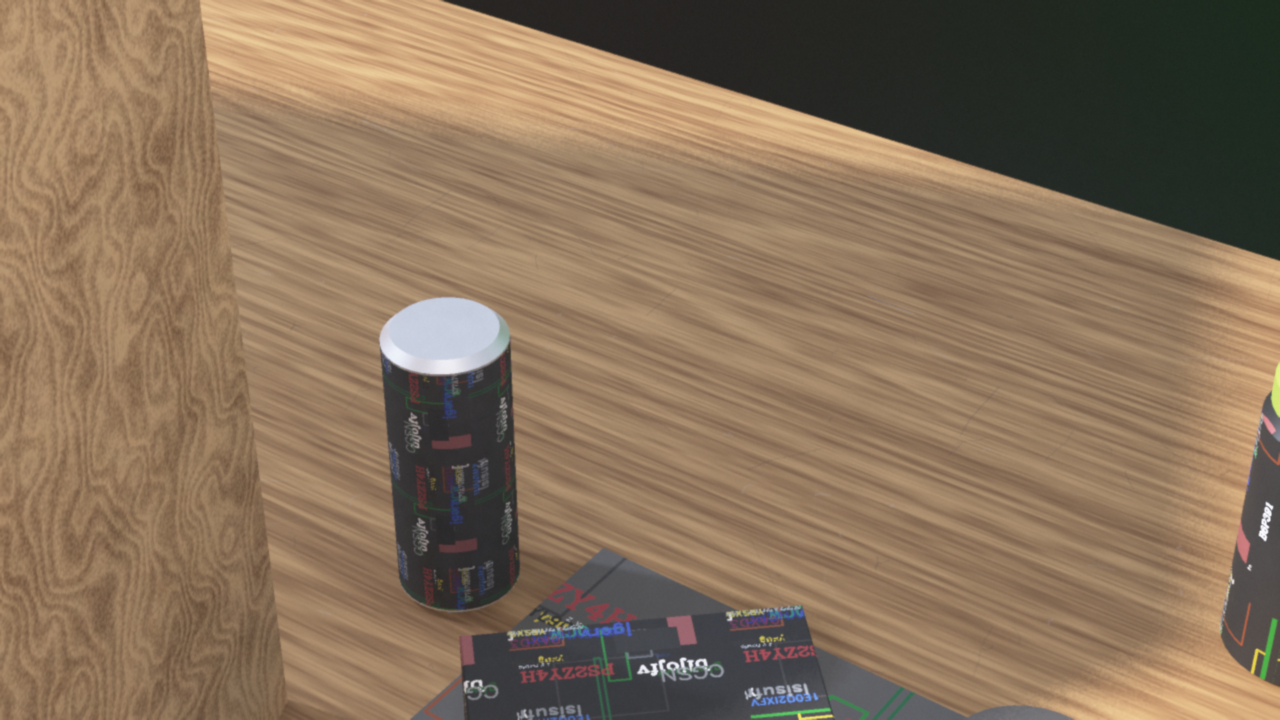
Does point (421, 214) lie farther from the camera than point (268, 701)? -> Yes
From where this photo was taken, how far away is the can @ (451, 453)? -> The depth is 0.929 meters.
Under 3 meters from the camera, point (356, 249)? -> Yes
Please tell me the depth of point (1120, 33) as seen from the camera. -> Its depth is about 2.954 meters.
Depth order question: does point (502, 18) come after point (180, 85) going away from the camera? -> Yes
